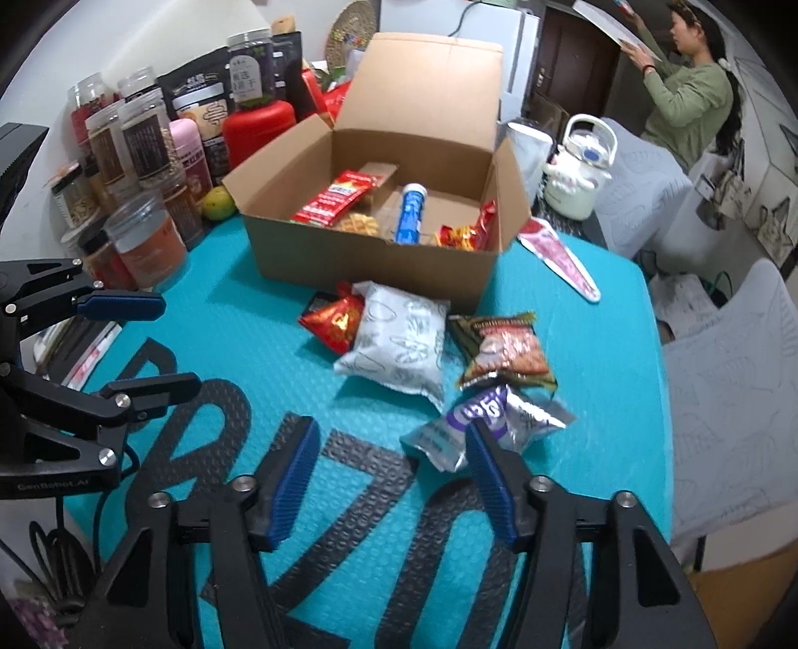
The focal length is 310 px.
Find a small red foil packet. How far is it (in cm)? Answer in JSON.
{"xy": [333, 318], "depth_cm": 24.5}
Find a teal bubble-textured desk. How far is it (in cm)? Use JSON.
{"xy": [259, 339], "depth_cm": 26.6}
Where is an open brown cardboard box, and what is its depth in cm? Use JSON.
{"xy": [373, 260], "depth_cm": 24.6}
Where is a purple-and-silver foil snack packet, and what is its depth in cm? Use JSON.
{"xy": [518, 421], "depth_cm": 19.8}
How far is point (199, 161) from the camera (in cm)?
32.3
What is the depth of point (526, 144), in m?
0.378
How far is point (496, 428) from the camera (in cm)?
18.8
